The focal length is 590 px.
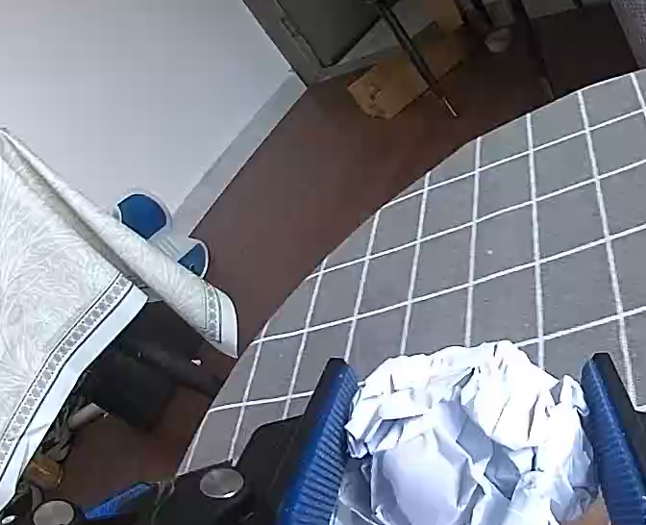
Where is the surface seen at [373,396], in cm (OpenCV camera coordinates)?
(0.9, 2.5, 11.0)

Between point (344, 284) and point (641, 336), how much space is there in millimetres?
169

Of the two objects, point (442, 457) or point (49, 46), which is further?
point (49, 46)

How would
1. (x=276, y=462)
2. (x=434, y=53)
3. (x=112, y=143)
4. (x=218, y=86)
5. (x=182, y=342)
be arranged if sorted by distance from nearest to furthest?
(x=276, y=462) → (x=182, y=342) → (x=434, y=53) → (x=112, y=143) → (x=218, y=86)

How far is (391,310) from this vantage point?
28.3 centimetres

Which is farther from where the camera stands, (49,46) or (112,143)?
(112,143)

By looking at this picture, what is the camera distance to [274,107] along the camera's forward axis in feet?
7.907

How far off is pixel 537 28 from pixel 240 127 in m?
1.237

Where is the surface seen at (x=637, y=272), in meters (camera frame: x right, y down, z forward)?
(0.119, 0.005, 0.202)

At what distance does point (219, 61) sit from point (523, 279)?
2.220 meters

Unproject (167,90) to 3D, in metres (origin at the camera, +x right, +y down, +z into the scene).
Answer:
(-0.608, -0.622, 2.118)

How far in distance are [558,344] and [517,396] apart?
4.70 inches

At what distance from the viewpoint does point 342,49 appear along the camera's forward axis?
254.0 centimetres

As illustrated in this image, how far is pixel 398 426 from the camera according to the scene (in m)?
0.102

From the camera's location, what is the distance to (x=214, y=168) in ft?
7.415

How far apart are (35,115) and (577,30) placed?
173.8 cm

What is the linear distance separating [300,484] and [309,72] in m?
2.553

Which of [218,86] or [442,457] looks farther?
[218,86]

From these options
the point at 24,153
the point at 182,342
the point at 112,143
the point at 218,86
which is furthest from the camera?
the point at 218,86

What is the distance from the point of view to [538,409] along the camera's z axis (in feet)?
0.315

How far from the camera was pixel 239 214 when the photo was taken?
78.07 inches

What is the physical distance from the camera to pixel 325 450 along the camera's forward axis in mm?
96

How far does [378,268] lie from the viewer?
1.022ft
